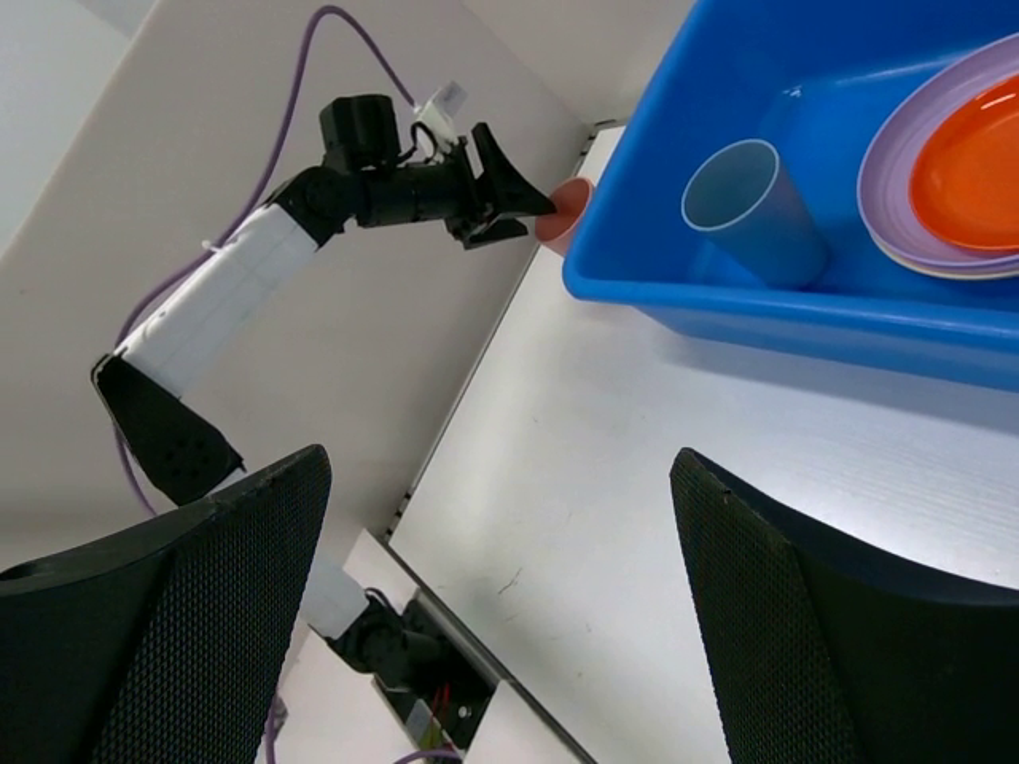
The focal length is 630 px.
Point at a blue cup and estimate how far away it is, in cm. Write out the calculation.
Position in the image: (773, 214)
Endpoints: (714, 243), (801, 197)
Size in the image = sqrt((801 - 714)^2 + (243 - 197)^2) = 98 px
Real size: about 7.5 cm
Distance from the camera = focal length * real size / size in the image = 630 * 7.5 / 98 = 48.2 cm
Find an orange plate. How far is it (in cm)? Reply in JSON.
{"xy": [964, 183], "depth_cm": 46.8}
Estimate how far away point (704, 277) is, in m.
0.657
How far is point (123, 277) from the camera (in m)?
0.707
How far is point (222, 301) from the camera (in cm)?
51.6
